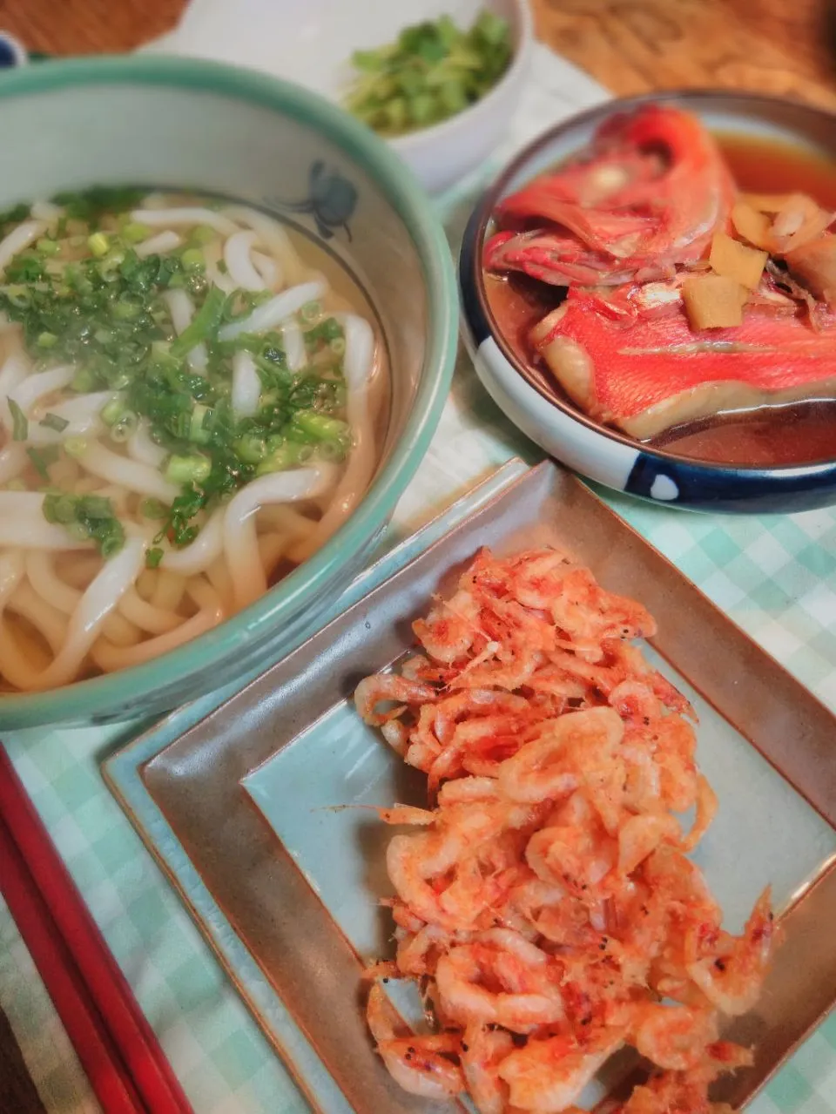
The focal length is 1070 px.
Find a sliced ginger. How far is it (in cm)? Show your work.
Pixel: (714, 300)
Edge pixels: (683, 293), (743, 308)
Span in the image = √((743 - 683)² + (308 - 293)²) = 62 px
Physical span ≈ 2.4 cm
Distance = focal length × physical span / span in the image = 1070 × 2.4 / 62 = 41.4 cm
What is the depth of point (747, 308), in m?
0.42
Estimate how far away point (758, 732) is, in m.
0.37
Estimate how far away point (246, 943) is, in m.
0.34
